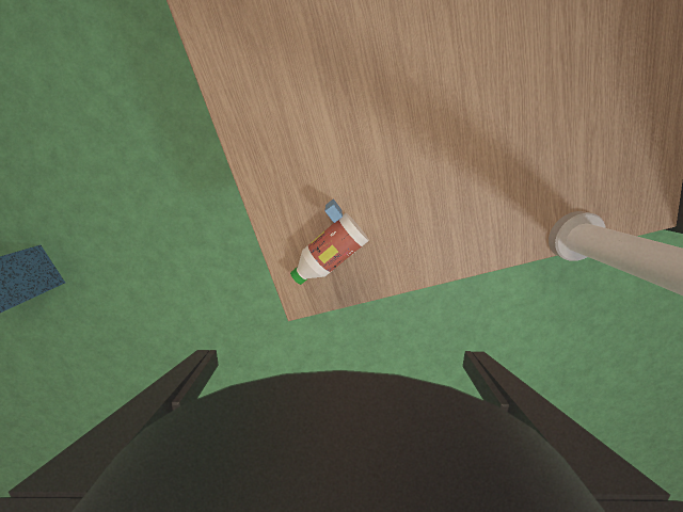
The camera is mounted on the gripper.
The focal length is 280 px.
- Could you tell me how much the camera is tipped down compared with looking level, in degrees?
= 71
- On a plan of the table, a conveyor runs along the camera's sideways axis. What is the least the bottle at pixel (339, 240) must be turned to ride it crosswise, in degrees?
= 53
